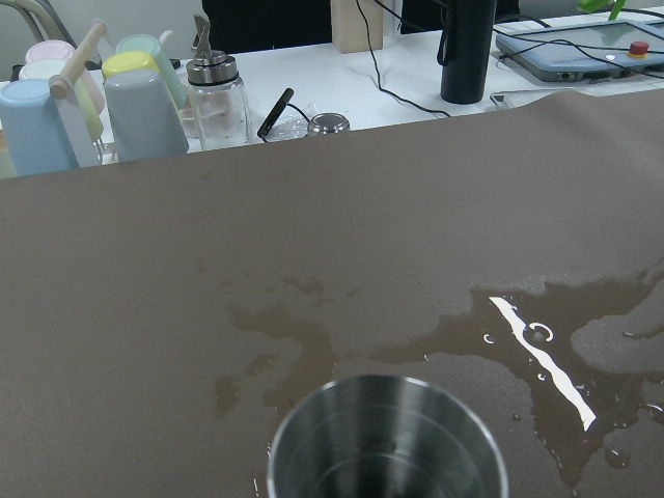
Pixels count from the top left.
Give me the range from the camera to the metal cup at column 386, row 441. Measure in meters. Use a full sentence. It may not be in the frame, in which case answer 'none'.
The estimated depth of the metal cup at column 386, row 441 from the camera is 0.207 meters.
Let me know the depth of the spot at pixel column 212, row 194. Measure in meters. Use a full sentence.
From where the picture was taken, the spot at pixel column 212, row 194 is about 0.407 meters away.
